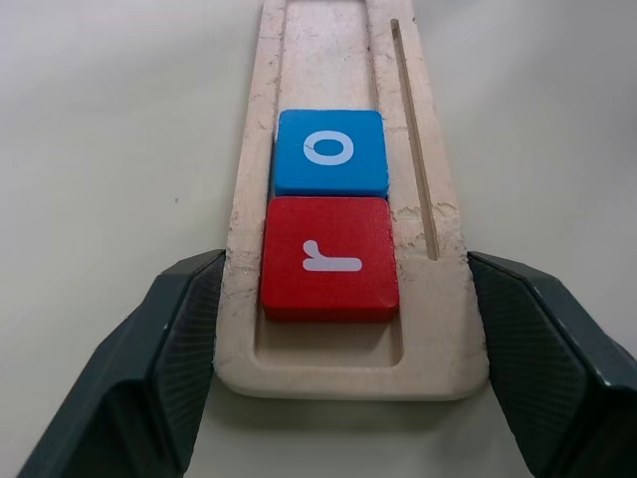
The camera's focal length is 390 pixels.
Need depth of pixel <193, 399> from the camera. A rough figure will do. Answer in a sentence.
From the look of it, pixel <193, 399> is 0.07 metres from the camera.
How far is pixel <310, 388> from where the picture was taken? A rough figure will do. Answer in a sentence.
From the viewpoint of this photo, pixel <310, 388> is 0.08 metres away.
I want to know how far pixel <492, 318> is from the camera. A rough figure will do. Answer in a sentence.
Relative to the camera, pixel <492, 318> sits at a depth of 0.09 metres.
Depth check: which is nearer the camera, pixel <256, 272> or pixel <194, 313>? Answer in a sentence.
Between pixel <194, 313> and pixel <256, 272>, the nearer to the camera turns out to be pixel <194, 313>.
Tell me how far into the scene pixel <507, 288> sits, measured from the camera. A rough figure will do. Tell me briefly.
Along the camera's viewing axis, pixel <507, 288> is 0.08 metres out.
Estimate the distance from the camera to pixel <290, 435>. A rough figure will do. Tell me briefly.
In camera coordinates, pixel <290, 435> has a depth of 0.09 metres.
